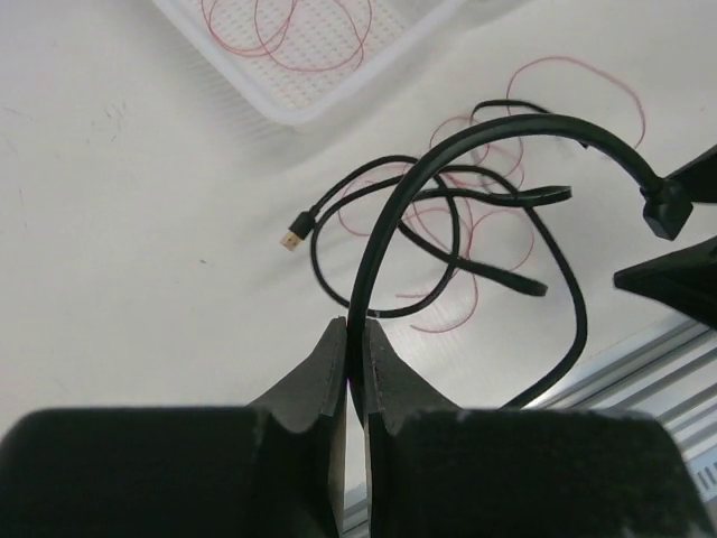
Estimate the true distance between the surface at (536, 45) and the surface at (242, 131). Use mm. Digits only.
359
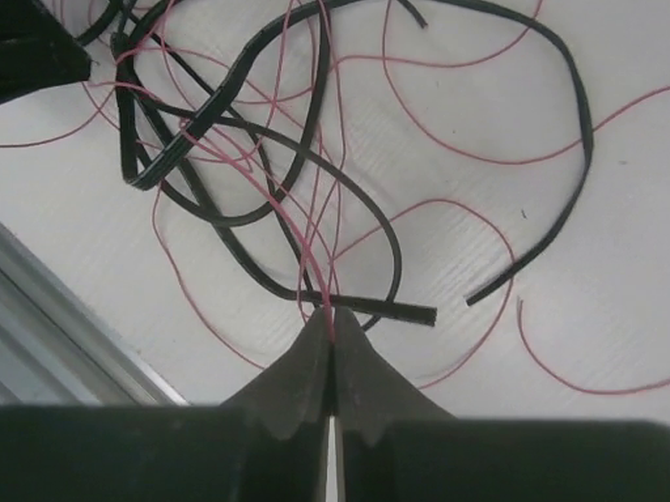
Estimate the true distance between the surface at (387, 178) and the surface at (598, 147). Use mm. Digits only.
105
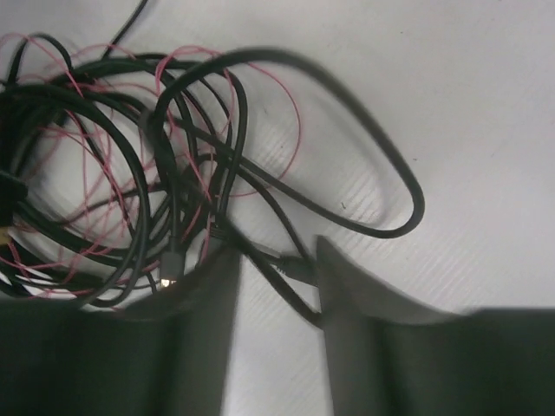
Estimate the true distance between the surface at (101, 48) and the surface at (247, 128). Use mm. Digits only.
111
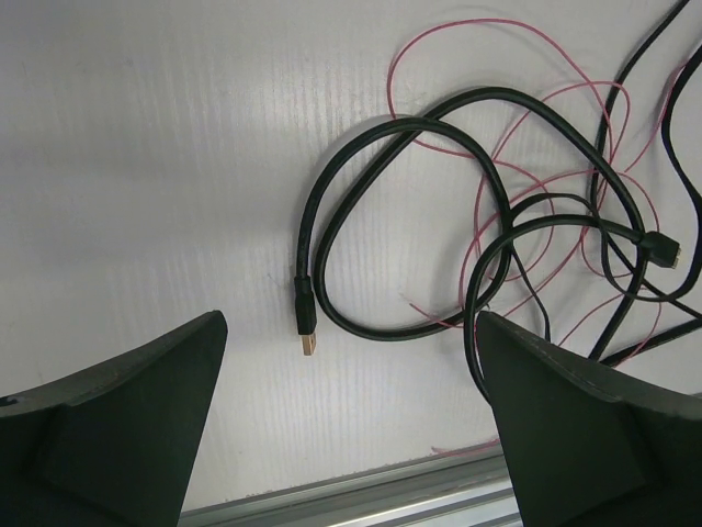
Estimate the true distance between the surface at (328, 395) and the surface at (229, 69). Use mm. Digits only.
168
